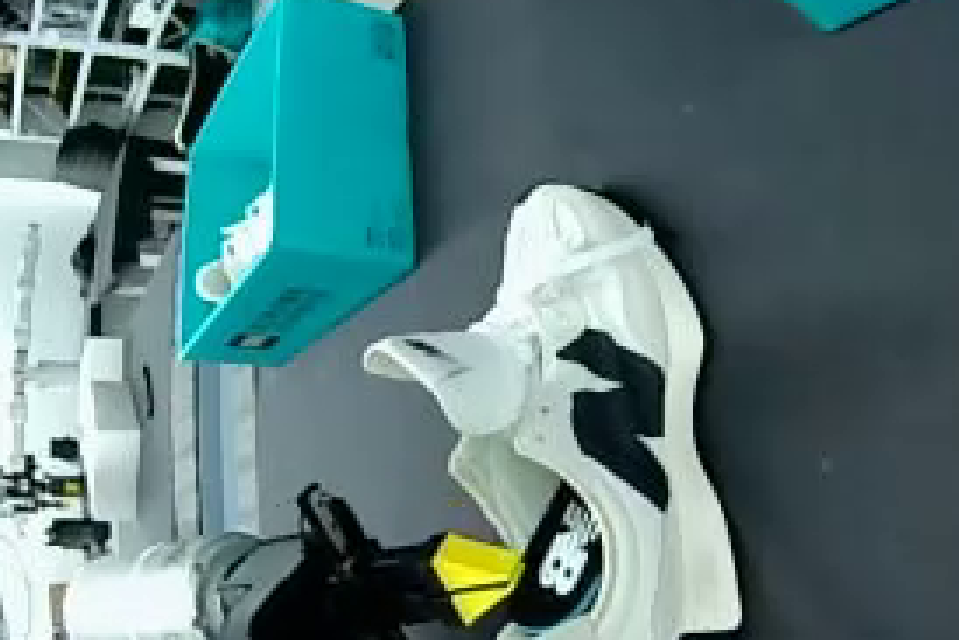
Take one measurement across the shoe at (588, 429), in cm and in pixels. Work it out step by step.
Actual size: about 13.5 cm
Endpoints: (462, 489), (693, 380)
Apparent size = sqrt((693 - 462)^2 + (489 - 380)^2) = 255 px
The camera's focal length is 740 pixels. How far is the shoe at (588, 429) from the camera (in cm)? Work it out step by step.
Distance = focal length * actual size / apparent size = 740 * 13.5 / 255 = 39.2 cm
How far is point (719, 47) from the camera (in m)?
0.380
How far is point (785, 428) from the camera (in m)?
0.352
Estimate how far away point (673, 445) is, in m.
0.379
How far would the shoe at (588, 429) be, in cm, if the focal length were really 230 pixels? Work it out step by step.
Distance = focal length * actual size / apparent size = 230 * 13.5 / 255 = 12.2 cm
